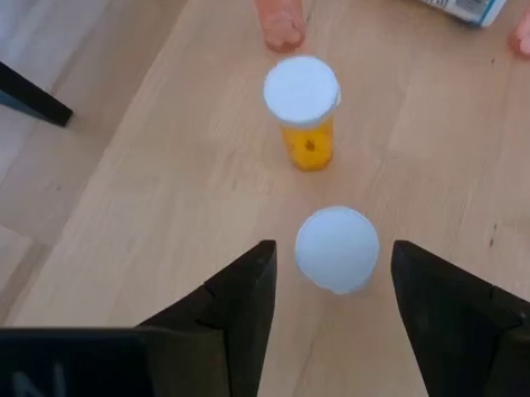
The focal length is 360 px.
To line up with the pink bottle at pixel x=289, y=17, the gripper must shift left.
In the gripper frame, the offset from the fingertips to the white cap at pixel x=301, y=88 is 0.01 m to the left, 0.05 m up and 0.03 m forward.
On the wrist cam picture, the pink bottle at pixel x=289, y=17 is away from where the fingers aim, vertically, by 0.08 m up.
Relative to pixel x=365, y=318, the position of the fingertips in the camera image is higher.
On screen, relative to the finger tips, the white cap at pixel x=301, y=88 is higher.
